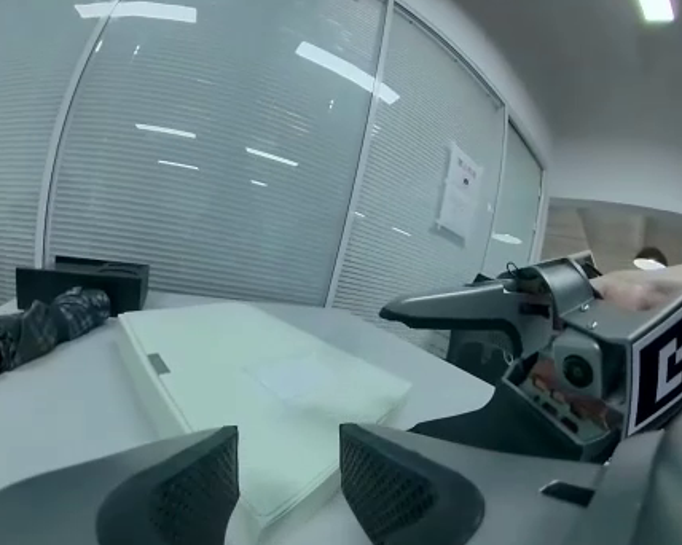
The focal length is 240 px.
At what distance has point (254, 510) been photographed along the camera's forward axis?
0.074 meters

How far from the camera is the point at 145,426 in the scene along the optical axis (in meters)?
0.136

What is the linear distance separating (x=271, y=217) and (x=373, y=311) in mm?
621

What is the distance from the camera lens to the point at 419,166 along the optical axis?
3.706ft

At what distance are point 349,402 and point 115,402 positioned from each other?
0.228 meters

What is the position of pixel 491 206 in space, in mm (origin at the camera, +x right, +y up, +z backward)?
(973, 440, -1500)

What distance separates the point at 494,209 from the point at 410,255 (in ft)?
2.733

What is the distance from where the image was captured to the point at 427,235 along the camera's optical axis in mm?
1225

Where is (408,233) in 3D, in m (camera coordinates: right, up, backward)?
(0.317, 0.185, -1.154)

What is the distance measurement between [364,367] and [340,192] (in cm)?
77.3

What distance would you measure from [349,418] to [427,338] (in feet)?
4.456

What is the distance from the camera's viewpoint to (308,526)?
0.106m

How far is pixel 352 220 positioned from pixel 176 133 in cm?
69.6

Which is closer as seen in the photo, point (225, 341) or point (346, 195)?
point (225, 341)

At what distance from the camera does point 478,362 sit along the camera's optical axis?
1.170 metres

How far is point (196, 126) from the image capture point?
0.632 m

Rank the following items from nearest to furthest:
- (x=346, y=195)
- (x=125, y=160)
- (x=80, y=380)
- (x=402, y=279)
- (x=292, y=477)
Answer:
1. (x=292, y=477)
2. (x=80, y=380)
3. (x=125, y=160)
4. (x=346, y=195)
5. (x=402, y=279)

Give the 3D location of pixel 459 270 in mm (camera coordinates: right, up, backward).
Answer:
(703, 27, -1421)

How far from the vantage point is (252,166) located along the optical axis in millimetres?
747

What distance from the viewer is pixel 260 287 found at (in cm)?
81.9

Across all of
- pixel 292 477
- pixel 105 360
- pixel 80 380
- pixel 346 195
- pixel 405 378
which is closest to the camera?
pixel 292 477

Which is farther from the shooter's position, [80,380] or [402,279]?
[402,279]

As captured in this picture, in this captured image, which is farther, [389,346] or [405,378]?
[389,346]
